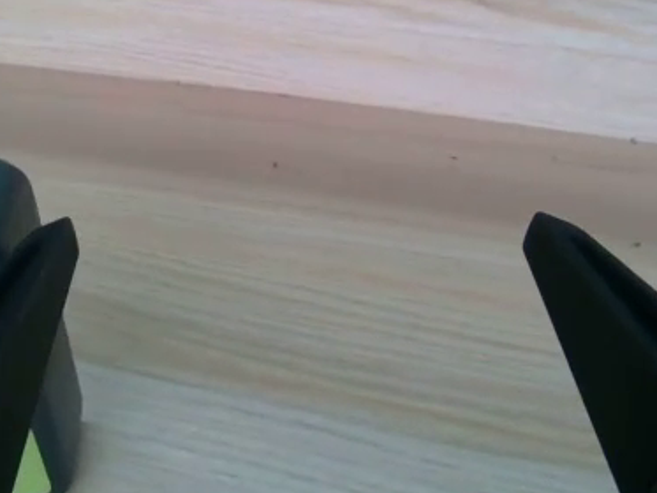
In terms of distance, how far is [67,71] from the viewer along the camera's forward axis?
0.460 meters

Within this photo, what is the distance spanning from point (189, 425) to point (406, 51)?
30.8cm

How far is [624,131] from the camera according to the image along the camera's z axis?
0.414 m

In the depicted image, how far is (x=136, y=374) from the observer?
21.6 centimetres

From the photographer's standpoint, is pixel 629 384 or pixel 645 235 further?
pixel 645 235

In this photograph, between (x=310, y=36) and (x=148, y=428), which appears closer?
(x=148, y=428)

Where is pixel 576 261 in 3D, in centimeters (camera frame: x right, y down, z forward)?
(4.5, 0.3, 11.1)

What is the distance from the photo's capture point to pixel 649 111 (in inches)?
15.94

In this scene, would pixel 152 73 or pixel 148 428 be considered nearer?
pixel 148 428

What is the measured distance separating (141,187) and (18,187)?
186mm

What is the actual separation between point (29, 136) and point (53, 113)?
0.035m

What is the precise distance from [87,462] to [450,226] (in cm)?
21.1

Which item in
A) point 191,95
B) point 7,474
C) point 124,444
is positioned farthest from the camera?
point 191,95

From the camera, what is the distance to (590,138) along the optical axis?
1.361ft

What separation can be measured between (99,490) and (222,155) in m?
0.229

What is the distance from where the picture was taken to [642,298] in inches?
3.94

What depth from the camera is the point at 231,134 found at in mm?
385

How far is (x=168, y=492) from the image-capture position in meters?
0.177

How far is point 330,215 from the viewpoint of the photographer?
314 millimetres

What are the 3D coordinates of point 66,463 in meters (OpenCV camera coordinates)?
(-0.084, 0.070, 0.175)

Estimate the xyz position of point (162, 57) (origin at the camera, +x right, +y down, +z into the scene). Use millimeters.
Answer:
(-130, -148, 443)

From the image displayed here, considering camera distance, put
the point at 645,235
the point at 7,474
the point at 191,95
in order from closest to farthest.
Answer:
1. the point at 7,474
2. the point at 645,235
3. the point at 191,95
